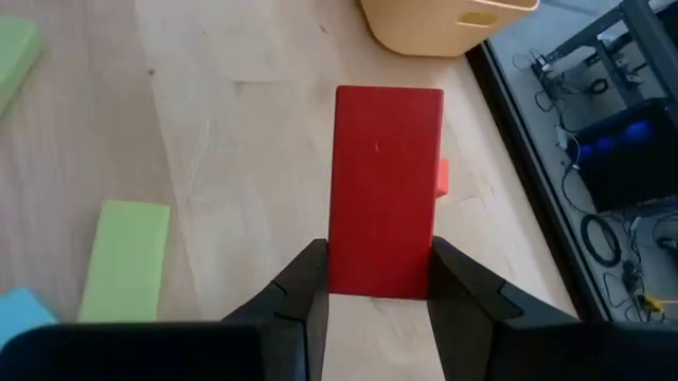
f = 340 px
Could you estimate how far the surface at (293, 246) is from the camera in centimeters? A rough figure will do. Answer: Roughly 21 cm from the viewpoint.
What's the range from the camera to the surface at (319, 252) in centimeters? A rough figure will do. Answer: It's about 9 cm away.
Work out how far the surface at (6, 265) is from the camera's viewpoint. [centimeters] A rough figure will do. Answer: Somewhere near 15 cm.
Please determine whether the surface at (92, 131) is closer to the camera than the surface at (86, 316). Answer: no
